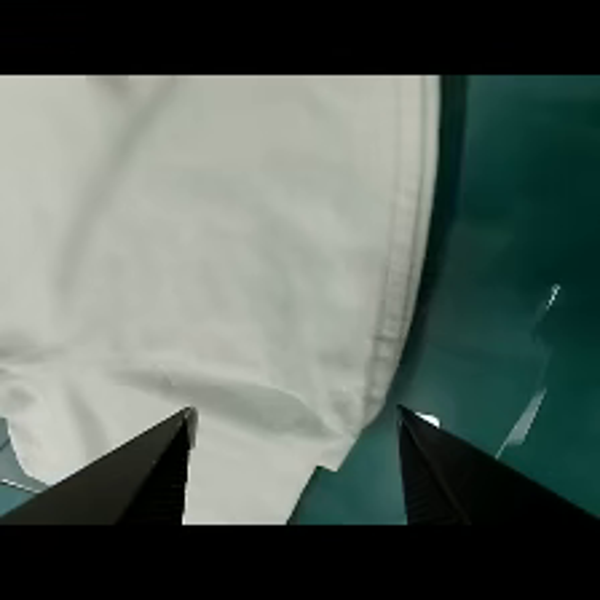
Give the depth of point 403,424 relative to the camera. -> Estimated at 15.7cm.
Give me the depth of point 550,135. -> That's 16.7cm.
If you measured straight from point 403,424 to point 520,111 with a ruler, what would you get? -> Straight line: 9.1cm.
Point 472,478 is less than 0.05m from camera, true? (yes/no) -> No
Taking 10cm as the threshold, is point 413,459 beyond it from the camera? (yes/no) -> Yes
